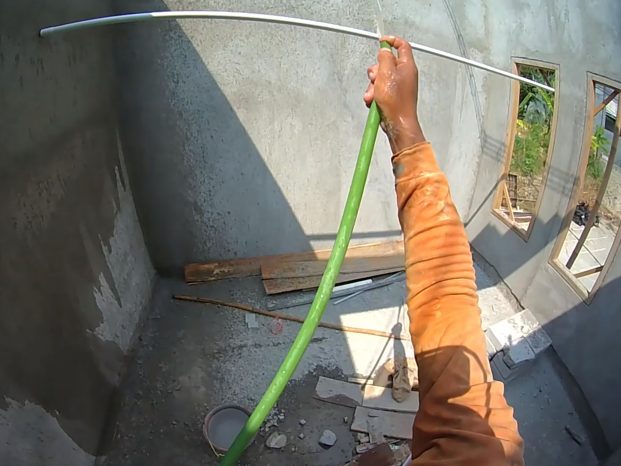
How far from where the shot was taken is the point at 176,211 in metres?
2.121

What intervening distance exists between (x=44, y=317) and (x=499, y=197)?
3.607 metres

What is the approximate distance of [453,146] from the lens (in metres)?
2.565

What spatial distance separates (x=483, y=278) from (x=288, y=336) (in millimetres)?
2181

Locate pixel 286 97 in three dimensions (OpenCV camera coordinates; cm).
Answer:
(-14.7, -97.8, 193.9)

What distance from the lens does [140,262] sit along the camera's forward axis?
1.946 meters

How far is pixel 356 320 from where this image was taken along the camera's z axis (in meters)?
2.232

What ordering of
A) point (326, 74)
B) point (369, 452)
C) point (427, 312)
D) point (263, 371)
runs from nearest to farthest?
point (427, 312) → point (369, 452) → point (263, 371) → point (326, 74)

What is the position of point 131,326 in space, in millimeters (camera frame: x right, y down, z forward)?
(-1212, 664, 1664)

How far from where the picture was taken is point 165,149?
1882 millimetres

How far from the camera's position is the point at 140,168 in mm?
1866

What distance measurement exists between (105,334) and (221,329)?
0.906m

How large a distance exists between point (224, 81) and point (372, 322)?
2.114 metres

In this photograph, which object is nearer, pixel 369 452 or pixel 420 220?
pixel 420 220

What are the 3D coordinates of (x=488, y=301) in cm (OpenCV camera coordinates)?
(176.5, 65.0, 239.0)

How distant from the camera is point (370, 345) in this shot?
6.582 feet

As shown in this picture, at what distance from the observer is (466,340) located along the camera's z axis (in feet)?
0.883

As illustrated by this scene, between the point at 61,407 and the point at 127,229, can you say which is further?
the point at 127,229

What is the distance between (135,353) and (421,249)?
2.053 metres

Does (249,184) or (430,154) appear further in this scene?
(249,184)

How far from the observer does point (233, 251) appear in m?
2.443

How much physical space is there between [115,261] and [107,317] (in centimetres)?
37.9

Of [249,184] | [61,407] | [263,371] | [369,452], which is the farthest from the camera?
[249,184]
